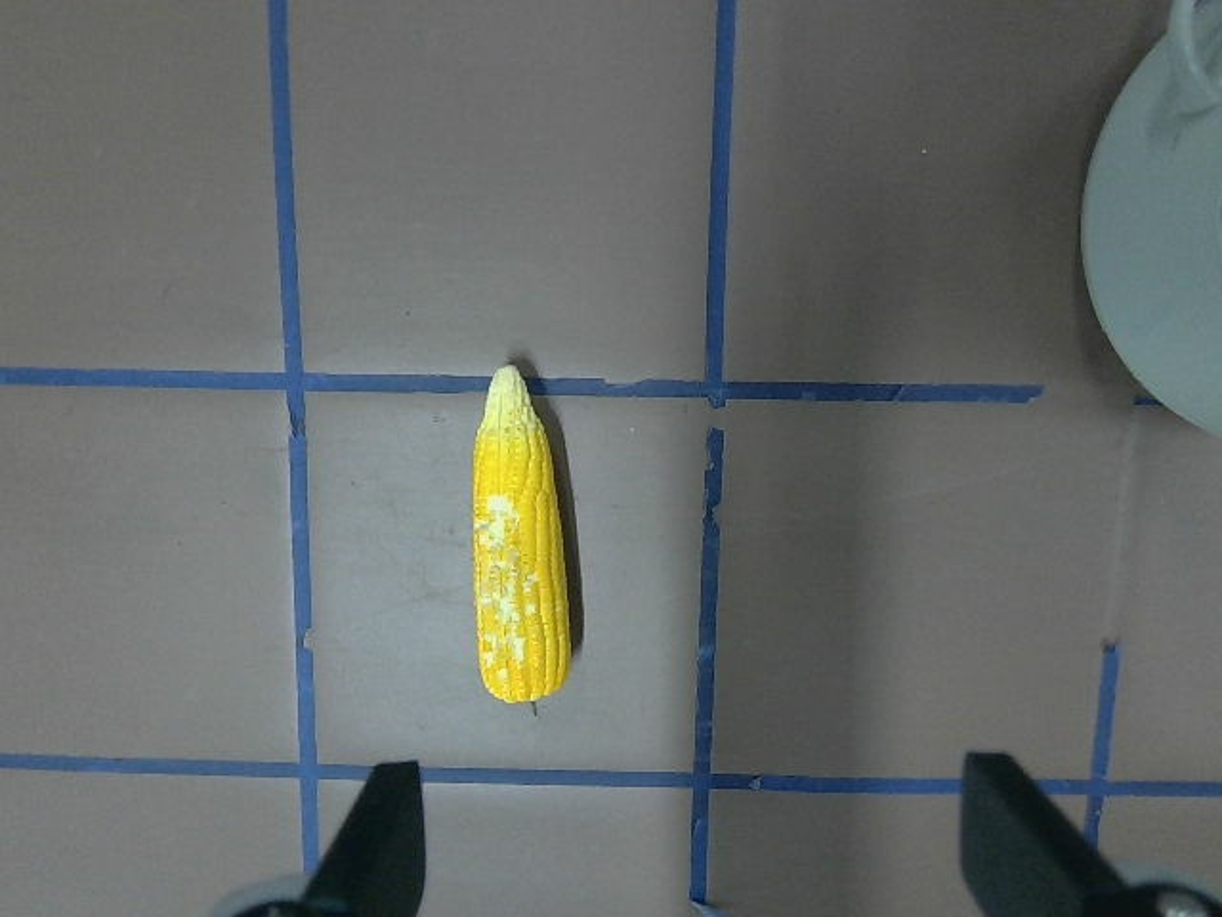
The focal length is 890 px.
<question>Does the width of the corn at <516, 545> exceed 3 in?
A: Yes B: No</question>
<answer>B</answer>
<question>Sanity check: how long is the corn at <516, 545> really?
A: 13.8 in B: 7.2 in C: 51.0 in D: 26.5 in</question>
<answer>B</answer>
<question>How much distance separates the camera from the corn at <516, 545>?
A: 9.1 in B: 18.6 in C: 13.0 in</question>
<answer>B</answer>
